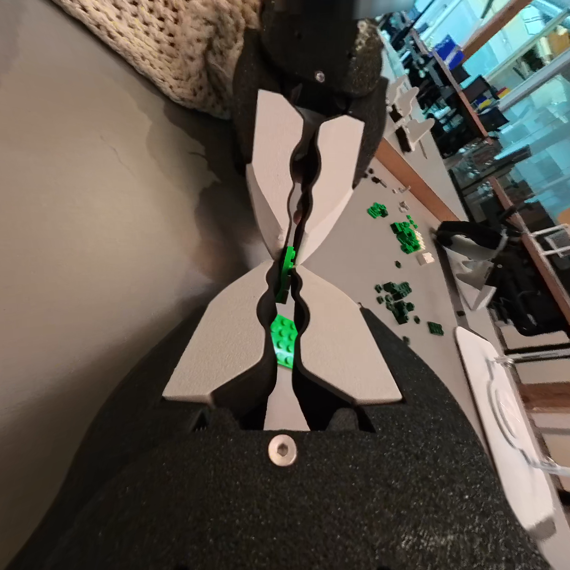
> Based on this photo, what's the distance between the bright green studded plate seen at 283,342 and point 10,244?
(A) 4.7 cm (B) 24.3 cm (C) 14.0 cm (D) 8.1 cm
(C)
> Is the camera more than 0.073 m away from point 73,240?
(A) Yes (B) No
(A)
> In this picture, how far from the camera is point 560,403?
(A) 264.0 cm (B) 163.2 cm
(B)
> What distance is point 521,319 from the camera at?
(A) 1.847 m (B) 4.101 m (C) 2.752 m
(A)
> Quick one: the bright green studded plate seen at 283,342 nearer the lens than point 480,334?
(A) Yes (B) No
(A)
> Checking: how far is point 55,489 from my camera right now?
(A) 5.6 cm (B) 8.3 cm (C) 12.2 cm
(B)
